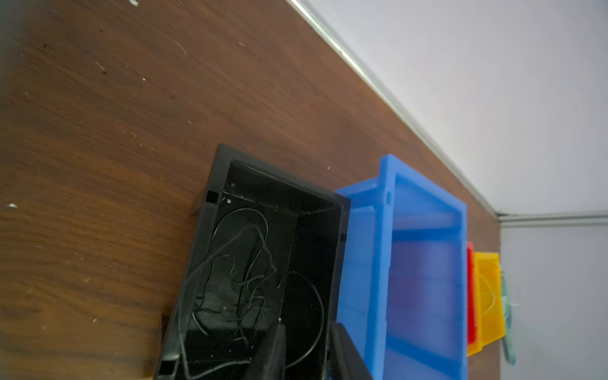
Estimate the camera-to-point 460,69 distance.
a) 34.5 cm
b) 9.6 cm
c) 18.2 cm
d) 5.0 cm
a
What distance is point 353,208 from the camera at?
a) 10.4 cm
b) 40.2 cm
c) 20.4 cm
c
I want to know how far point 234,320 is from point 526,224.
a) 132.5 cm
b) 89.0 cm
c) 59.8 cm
b
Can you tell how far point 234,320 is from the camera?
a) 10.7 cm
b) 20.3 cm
b
